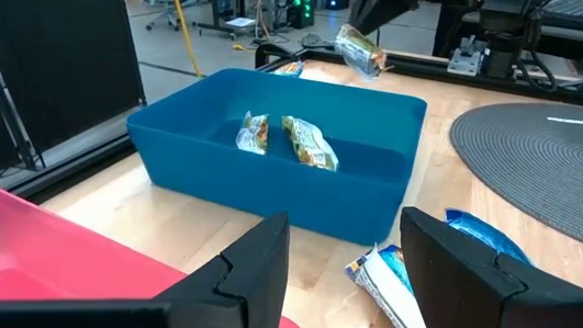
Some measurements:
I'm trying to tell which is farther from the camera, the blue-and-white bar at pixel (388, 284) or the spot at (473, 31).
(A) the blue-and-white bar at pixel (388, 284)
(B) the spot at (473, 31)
B
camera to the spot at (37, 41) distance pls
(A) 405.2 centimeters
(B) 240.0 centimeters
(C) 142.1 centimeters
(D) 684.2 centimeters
C
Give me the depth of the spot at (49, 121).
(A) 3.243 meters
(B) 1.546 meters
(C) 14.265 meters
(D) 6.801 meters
B
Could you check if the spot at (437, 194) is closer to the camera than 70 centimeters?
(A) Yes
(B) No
A
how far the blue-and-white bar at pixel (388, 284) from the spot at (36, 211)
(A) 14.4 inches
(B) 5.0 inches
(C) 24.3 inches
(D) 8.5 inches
D
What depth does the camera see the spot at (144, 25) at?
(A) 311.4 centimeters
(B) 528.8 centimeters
A
